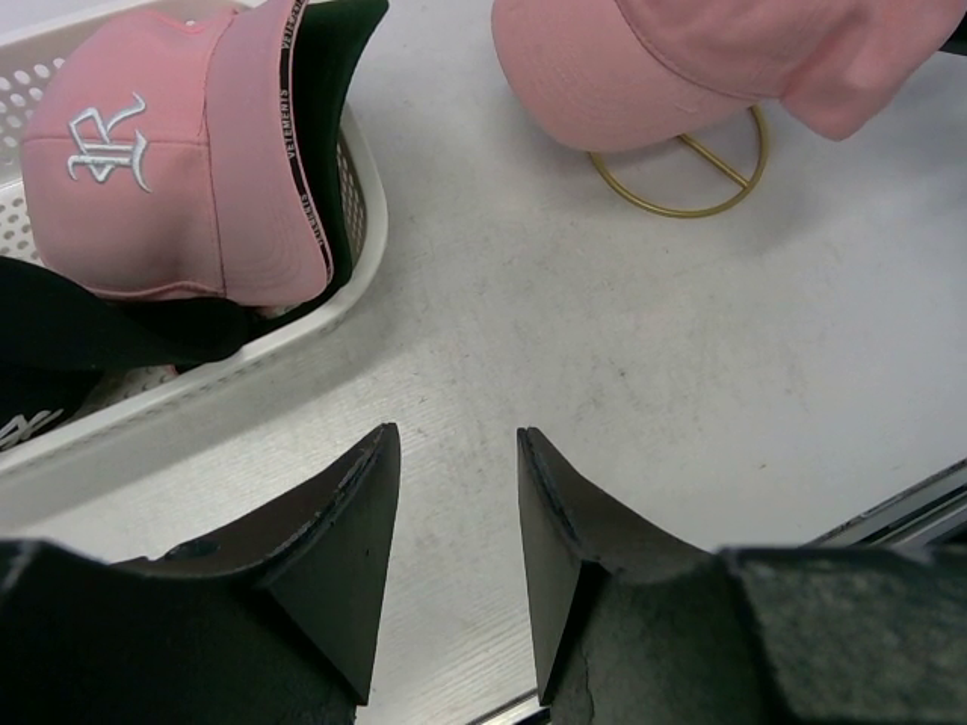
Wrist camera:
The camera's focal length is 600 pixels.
Q: Pushing the white basket at [35, 52] from its left side in the image, would it travel toward the edge or the middle of the photo?
A: the middle
Q: Which border of the frame, left or right, lies furthest from the gold stand at [747, 185]?
A: left
Q: Which answer, right or left, is the true side of the gripper where the pink hat at [612, 74] sits in the camera view?
A: right
